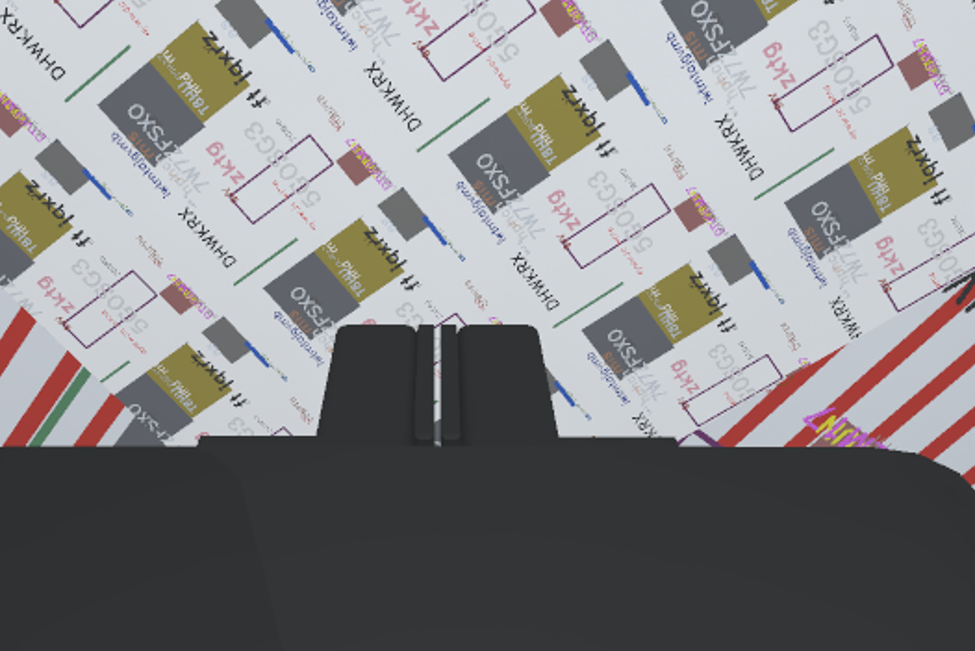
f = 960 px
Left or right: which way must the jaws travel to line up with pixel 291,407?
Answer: left
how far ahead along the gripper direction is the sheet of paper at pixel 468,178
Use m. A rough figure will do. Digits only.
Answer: 0.12
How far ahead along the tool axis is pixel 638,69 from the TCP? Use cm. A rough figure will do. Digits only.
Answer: 12
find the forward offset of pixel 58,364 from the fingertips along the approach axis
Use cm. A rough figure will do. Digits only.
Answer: 12
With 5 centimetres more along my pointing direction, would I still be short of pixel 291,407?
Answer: yes
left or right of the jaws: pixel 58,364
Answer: left
